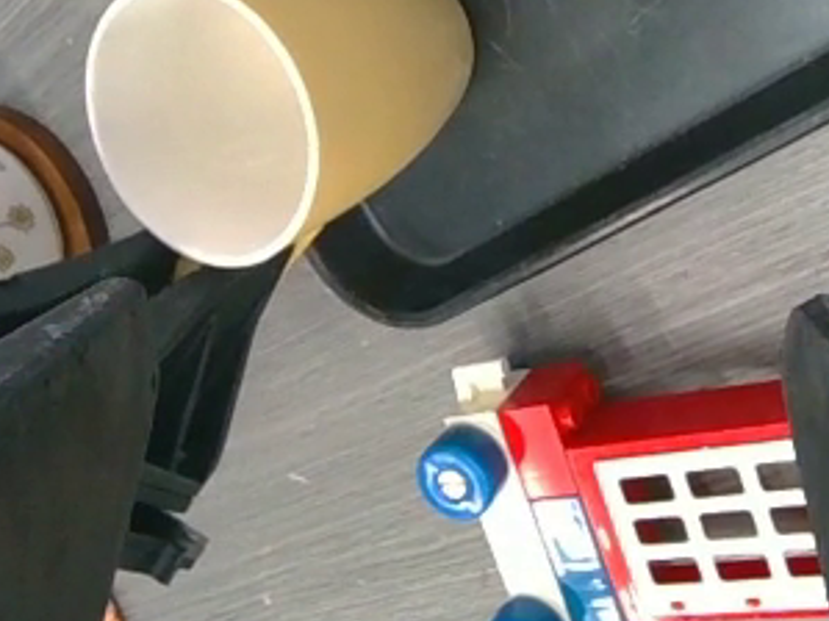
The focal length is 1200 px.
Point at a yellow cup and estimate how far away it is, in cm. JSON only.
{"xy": [311, 70], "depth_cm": 30.6}
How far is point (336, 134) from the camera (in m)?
0.31
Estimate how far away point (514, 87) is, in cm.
39.0
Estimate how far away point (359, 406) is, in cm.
47.2
